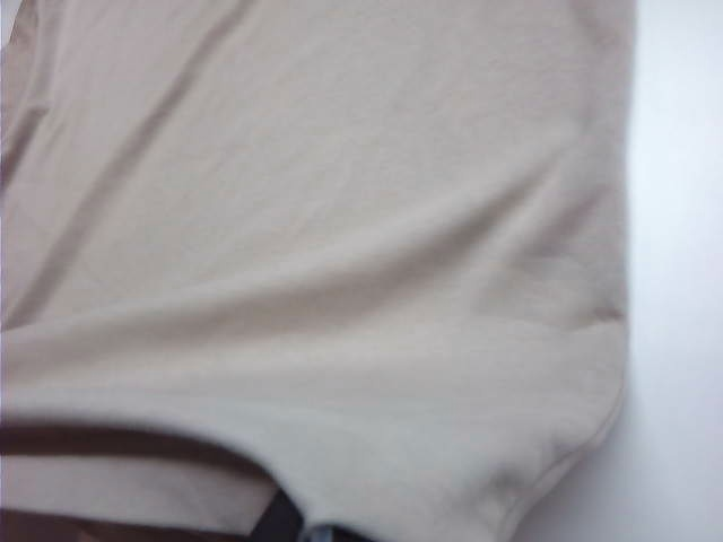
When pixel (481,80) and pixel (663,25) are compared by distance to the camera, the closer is pixel (663,25).
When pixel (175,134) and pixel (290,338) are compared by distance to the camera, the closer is pixel (290,338).
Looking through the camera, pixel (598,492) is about seventeen centimetres away.
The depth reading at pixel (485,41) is twenty-four centimetres.
